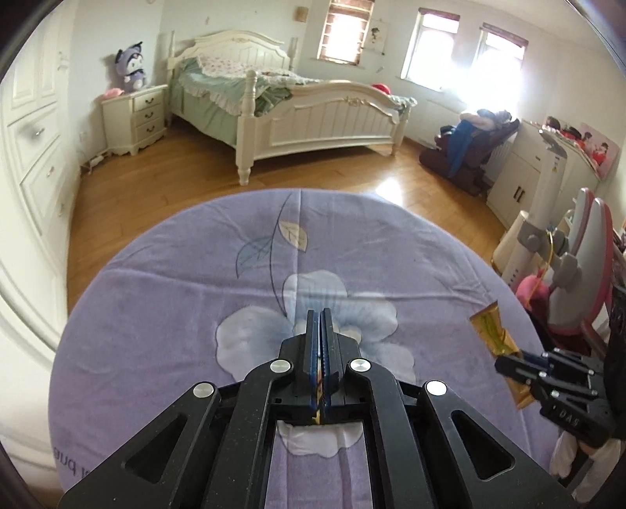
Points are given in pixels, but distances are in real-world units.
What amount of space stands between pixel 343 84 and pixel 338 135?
42.8 centimetres

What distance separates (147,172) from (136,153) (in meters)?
0.55

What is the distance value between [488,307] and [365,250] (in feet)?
0.49

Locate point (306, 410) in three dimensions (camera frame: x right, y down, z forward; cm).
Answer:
(-0.2, 4.4, 6.2)

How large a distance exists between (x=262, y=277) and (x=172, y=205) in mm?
1241

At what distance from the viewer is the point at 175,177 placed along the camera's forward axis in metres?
1.37

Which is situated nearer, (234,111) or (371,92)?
(234,111)

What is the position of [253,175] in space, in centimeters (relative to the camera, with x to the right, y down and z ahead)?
(-40.3, -56.4, 148.2)

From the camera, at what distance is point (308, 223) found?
0.29 m

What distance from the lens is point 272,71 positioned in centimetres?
236.3

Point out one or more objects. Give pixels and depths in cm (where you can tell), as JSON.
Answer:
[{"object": "pink chair", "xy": [586, 274]}, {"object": "massage chair", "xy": [469, 155], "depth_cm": 193.8}, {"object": "nightstand", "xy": [135, 117], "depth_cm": 139.8}, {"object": "white bed", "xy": [297, 113], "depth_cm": 130.5}]

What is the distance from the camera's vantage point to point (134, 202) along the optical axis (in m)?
1.14

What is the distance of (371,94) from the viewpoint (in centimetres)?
157.9

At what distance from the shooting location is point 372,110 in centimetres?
172.6

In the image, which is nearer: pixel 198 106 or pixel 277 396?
pixel 277 396

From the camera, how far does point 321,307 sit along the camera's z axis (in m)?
0.21

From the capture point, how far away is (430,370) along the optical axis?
18.3 cm

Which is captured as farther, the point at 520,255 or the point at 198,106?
the point at 198,106
